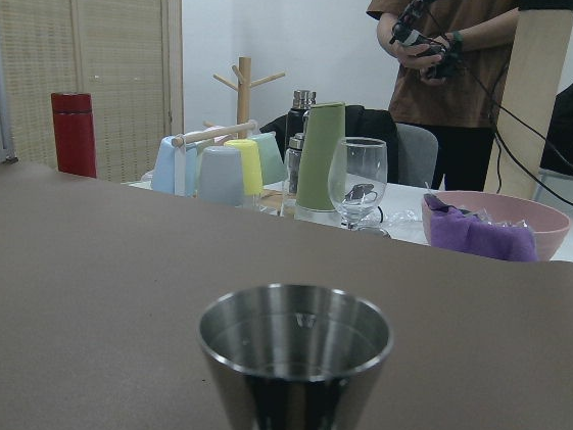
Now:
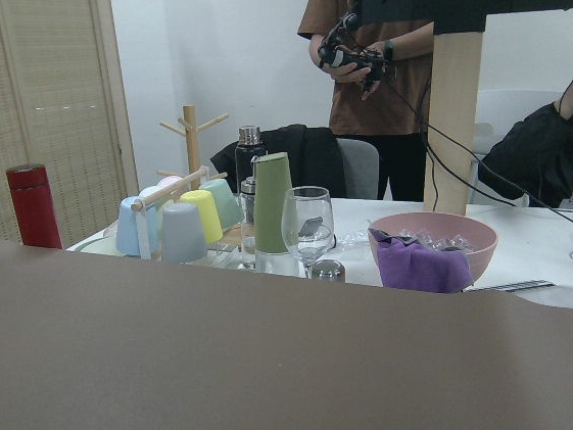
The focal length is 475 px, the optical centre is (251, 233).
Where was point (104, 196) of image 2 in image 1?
[149, 161]
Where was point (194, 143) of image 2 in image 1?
[245, 98]
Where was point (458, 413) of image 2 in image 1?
[520, 370]
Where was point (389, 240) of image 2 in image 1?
[446, 209]
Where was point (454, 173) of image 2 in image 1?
[521, 164]
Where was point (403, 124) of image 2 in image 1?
[467, 116]
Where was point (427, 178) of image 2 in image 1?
[491, 167]
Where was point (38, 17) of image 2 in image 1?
out of view
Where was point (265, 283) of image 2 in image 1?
[303, 228]
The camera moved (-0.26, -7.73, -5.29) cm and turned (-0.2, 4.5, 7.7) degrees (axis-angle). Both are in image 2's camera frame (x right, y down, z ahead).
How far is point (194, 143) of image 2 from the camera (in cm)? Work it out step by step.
Same point in image 1: (245, 98)
Lens distortion: small
Corrected for the turn = (245, 98) rotated by (0.2, -4.5, -7.7) degrees = (189, 100)
Shift in y = 100 - 143 = -43 px
Pixels from centre = 100 - 233 = -133 px
Depth = (focal length * move down - pixels from centre * move ahead) / shift = (475 * (-7.73) - (-133) * (-5.29)) / (-43) = (-3671.75 - 703.57) / (-43) = -4375.32 / (-43) = 101.8 cm
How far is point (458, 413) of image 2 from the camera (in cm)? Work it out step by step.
Same point in image 1: (520, 370)
Lens distortion: small
Corrected for the turn = (520, 370) rotated by (0.2, -4.5, -7.7) degrees = (487, 329)
Shift in y = 329 - 413 = -84 px
Pixels from centre = 329 - 233 = 96 px
Depth = (focal length * move down - pixels from centre * move ahead) / shift = (475 * (-7.73) - 96 * (-5.29)) / (-84) = (-3671.75 - (-507.84)) / (-84) = -3163.91 / (-84) = 37.7 cm
